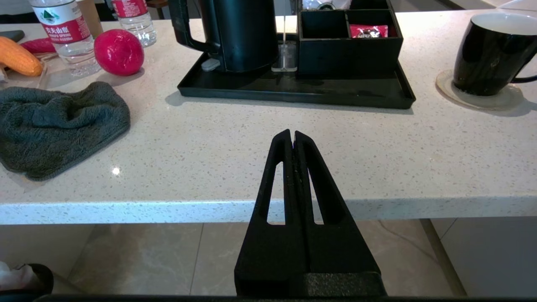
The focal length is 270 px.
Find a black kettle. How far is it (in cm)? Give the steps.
Location: (248, 33)
Edges: (175, 36), (276, 36)
Span in the image = 276 - 175 = 101 px
Real span ≈ 16.7 cm
Distance from the camera = focal length * real span / span in the image = 270 * 16.7 / 101 = 44.6 cm
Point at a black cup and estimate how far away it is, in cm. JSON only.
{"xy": [487, 55], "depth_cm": 37.7}
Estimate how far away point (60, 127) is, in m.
0.385
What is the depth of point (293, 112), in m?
0.410
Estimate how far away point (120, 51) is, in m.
0.460
